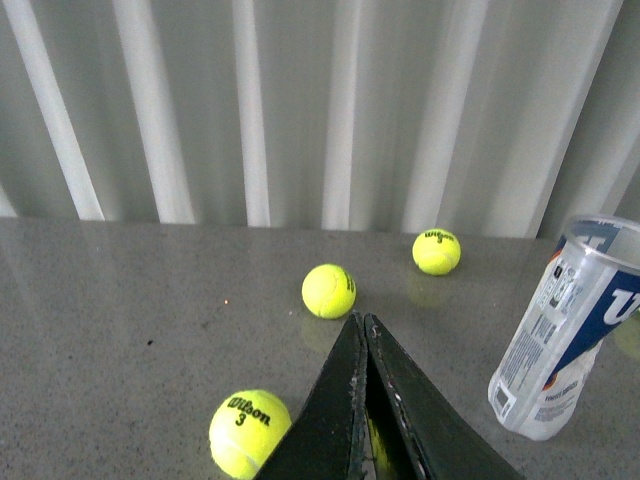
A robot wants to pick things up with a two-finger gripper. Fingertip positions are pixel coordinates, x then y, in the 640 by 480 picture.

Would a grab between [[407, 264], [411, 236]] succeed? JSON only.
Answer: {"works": false, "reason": "slips"}

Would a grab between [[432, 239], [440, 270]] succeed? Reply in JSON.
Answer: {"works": true}

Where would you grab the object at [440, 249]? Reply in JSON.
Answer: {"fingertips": [[406, 248], [465, 255]]}

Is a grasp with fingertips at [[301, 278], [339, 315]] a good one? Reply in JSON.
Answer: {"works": true}

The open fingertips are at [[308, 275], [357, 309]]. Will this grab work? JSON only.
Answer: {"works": true}

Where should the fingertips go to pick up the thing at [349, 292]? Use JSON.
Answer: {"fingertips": [[298, 281], [364, 298]]}

